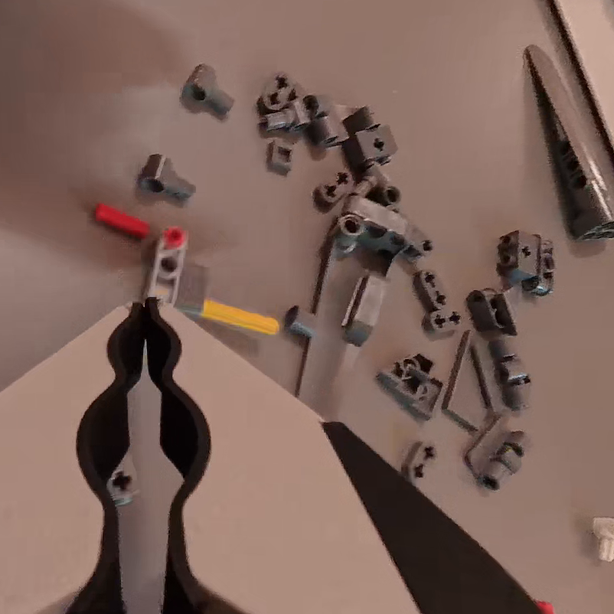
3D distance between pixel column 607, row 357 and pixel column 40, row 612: 10.6 inches.
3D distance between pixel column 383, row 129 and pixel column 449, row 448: 4.3 inches.
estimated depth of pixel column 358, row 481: 3.4 inches.
